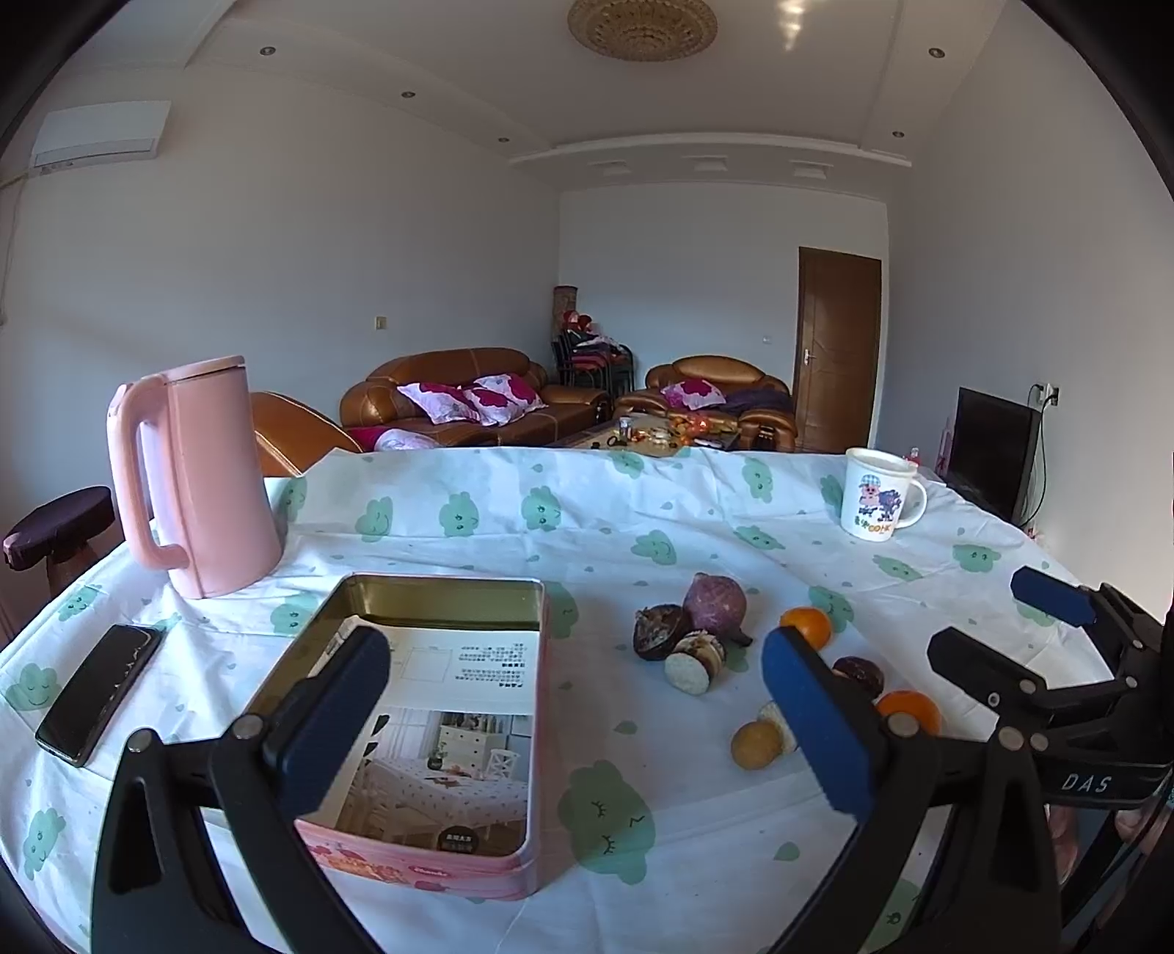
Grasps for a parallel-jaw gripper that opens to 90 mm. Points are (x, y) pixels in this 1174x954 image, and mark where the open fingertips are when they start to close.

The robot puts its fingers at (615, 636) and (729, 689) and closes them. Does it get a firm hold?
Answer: Yes

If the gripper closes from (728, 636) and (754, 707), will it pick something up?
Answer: No

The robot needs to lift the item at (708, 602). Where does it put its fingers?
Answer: [[624, 625], [740, 660]]

